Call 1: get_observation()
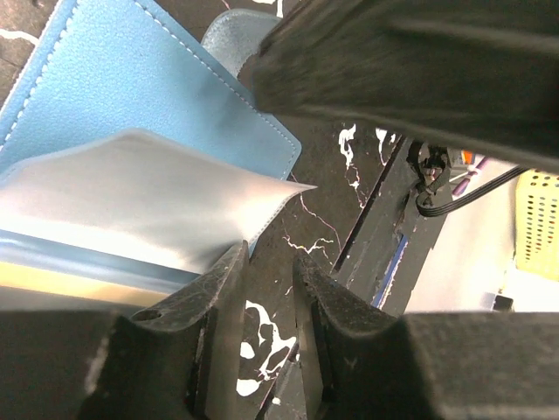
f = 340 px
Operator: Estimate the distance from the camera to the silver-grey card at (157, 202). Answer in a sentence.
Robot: It's 112 mm away.
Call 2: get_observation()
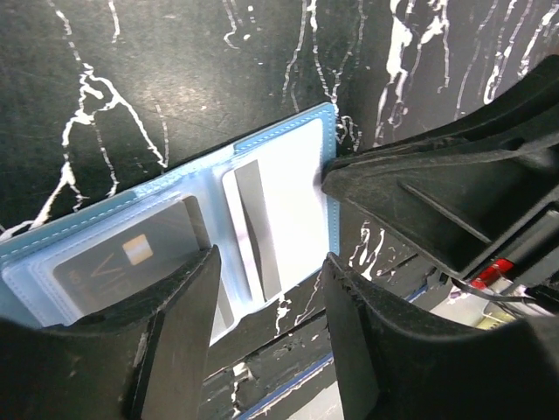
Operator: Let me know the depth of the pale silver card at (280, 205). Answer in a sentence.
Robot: The camera is 173 mm from the pale silver card at (280, 205).
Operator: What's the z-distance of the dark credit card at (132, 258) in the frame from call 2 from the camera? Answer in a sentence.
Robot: It's 134 mm away.
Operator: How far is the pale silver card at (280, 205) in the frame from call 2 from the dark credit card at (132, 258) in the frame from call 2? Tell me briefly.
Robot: approx 74 mm
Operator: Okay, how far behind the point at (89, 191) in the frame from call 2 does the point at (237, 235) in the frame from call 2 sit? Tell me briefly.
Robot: 50 mm farther.
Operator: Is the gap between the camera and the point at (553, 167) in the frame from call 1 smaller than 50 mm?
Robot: Nope
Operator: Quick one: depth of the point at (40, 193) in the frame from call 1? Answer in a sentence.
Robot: I'd estimate 88 mm.
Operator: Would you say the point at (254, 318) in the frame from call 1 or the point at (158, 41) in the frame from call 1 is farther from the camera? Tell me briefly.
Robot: Probably the point at (254, 318) in the frame from call 1.
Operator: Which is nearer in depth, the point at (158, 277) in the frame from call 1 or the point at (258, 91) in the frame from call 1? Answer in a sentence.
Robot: The nearer one is the point at (258, 91) in the frame from call 1.
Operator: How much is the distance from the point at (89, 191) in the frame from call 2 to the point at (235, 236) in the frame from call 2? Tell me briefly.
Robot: Straight line: 69 mm.
